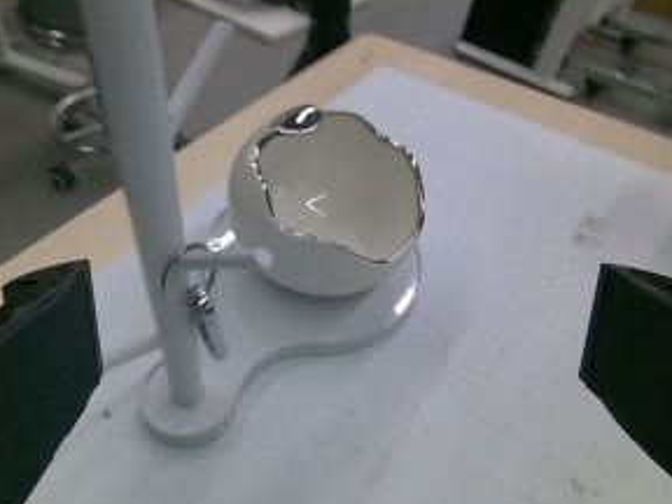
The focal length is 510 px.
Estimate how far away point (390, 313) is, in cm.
35.5
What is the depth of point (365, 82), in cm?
59.4
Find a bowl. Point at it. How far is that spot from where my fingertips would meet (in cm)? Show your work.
Where the fingertips would meet: pixel (332, 288), depth ≈ 11.4 cm
Bowl: pixel (325, 185), depth ≈ 38.5 cm
Forward = object depth - fingertip depth = 38.5 - 11.4 = 27.1 cm
Right of the fingertips ≈ 1.8 cm
Down from the fingertips ≈ -6.0 cm
Total distance = sqrt(forward^2 + right^2 + down^2) = sqrt(27.1^2 + 1.8^2 + (-6.0)^2) = 27.8 cm
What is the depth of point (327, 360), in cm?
34.1
